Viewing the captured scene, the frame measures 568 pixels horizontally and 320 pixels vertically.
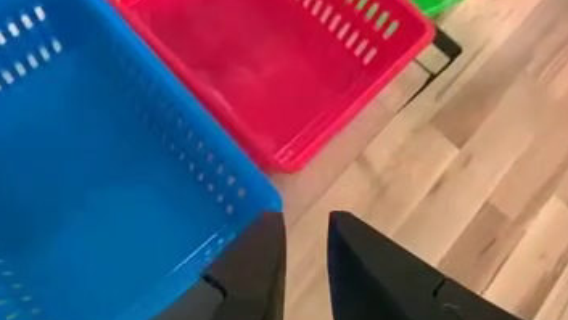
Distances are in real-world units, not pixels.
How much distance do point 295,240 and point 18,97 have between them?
0.237m

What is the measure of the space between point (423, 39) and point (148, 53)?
13.0 cm

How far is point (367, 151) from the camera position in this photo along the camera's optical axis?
0.455 m

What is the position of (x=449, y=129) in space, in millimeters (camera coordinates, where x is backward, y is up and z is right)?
(-478, 28, 150)

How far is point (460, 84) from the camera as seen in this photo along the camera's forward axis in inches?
19.50

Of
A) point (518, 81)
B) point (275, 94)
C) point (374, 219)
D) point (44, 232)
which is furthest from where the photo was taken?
point (518, 81)

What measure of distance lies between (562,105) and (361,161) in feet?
0.718

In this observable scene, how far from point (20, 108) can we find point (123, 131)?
5.2 cm

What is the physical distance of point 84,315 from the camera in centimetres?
23.6

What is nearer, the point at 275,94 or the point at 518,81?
the point at 275,94

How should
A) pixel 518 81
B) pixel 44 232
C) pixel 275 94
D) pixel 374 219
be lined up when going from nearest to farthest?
pixel 44 232 → pixel 275 94 → pixel 374 219 → pixel 518 81

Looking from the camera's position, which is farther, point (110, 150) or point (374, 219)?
point (374, 219)

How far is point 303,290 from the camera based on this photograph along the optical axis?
1.341ft

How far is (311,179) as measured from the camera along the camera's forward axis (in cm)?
43.8

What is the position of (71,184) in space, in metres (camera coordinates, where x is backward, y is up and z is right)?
(-0.251, -0.012, -0.104)

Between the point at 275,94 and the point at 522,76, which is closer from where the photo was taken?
the point at 275,94

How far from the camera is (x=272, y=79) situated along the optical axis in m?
0.298

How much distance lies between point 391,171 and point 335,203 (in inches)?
2.35

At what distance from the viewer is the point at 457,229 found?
45.0 cm

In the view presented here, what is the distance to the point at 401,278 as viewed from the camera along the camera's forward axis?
75 mm

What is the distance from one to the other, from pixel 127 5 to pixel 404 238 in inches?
11.18

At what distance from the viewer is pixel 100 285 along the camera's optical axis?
0.241 metres

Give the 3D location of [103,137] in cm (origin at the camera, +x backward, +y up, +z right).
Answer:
(-26.1, 1.1, -9.2)
